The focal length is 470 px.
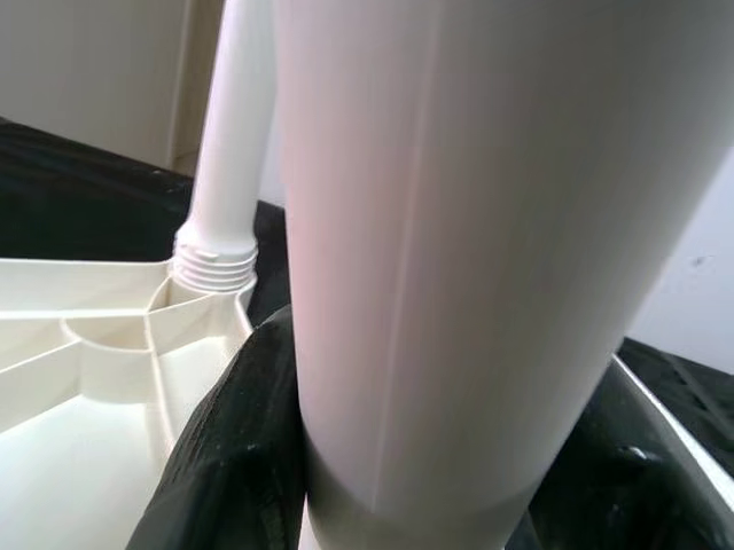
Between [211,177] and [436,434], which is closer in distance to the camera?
[436,434]

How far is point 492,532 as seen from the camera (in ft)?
0.21

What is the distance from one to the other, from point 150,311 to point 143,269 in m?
0.04

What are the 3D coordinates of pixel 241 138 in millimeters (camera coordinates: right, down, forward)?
(-80, -82, 293)

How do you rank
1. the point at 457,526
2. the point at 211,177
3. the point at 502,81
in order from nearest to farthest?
the point at 502,81, the point at 457,526, the point at 211,177

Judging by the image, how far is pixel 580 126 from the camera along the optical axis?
0.04 meters

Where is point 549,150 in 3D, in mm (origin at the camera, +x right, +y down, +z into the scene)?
(17, -11, 43)

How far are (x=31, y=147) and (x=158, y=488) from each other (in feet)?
3.20

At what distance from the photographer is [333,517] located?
6.6 centimetres

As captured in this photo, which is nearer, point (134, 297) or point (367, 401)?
point (367, 401)

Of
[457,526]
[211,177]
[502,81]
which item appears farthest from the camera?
[211,177]

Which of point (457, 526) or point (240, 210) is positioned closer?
point (457, 526)

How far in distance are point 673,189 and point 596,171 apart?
0.033 feet

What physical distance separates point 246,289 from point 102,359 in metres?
0.10

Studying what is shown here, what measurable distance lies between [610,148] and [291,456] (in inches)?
2.03

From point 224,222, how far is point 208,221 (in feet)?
0.04

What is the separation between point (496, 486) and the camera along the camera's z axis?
58mm

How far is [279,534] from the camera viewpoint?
0.06m

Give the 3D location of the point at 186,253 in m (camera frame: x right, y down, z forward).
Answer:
(-0.128, -0.010, 0.326)

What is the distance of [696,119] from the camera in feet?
0.14

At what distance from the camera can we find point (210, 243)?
32.0cm

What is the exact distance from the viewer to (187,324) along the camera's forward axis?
0.32 metres

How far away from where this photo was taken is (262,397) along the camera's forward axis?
0.201 ft
